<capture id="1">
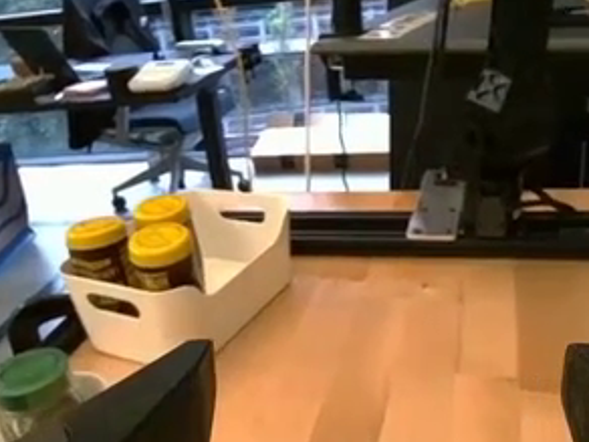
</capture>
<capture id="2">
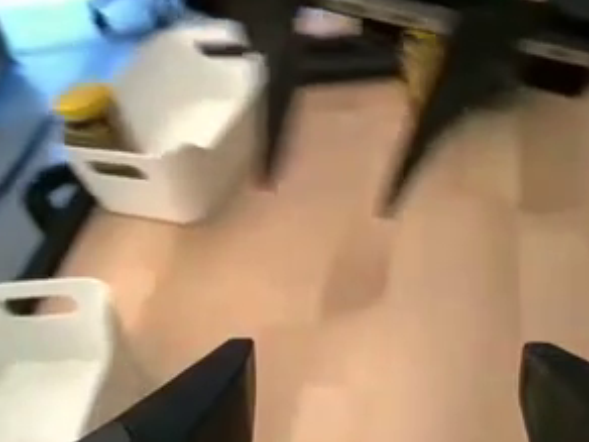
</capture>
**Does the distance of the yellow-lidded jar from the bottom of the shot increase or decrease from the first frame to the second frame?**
increase

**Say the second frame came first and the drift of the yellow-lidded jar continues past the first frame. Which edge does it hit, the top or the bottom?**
the bottom

